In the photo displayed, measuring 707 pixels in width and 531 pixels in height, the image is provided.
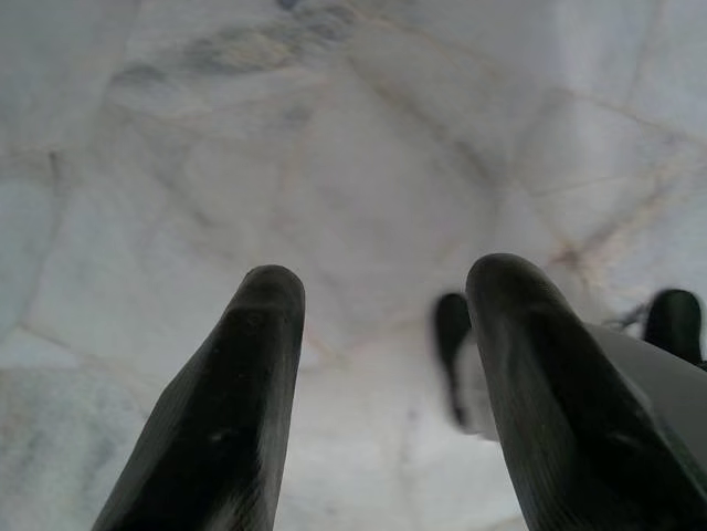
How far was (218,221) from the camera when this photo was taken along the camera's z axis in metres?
0.68

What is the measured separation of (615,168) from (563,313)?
0.67 meters

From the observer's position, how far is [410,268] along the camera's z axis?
0.65 metres

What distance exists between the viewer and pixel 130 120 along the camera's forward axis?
2.391 feet

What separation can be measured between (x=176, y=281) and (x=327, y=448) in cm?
33.8

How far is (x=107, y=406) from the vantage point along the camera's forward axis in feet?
2.27

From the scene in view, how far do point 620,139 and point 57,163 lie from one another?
2.916 ft

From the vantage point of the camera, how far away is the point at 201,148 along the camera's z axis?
2.244ft

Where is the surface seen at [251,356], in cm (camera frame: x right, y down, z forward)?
(-1.5, 1.4, 6.5)

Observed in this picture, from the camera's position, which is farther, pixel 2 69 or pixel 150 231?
pixel 2 69

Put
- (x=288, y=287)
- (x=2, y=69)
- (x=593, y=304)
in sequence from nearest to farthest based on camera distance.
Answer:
1. (x=288, y=287)
2. (x=593, y=304)
3. (x=2, y=69)

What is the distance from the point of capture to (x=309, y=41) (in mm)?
680

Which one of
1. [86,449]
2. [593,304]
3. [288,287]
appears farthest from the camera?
[86,449]

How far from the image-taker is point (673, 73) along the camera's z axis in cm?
64.1

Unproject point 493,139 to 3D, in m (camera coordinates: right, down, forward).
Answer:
(0.198, -0.179, 0.648)

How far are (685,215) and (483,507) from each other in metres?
0.51

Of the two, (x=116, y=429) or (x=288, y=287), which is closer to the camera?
(x=288, y=287)

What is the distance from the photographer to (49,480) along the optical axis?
699 mm

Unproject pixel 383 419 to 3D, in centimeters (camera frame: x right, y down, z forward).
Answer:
(4.0, 22.8, 65.2)

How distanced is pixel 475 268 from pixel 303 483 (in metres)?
0.65

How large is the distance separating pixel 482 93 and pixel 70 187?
668mm

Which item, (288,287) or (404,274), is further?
(404,274)

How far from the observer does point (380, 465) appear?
2.144 ft
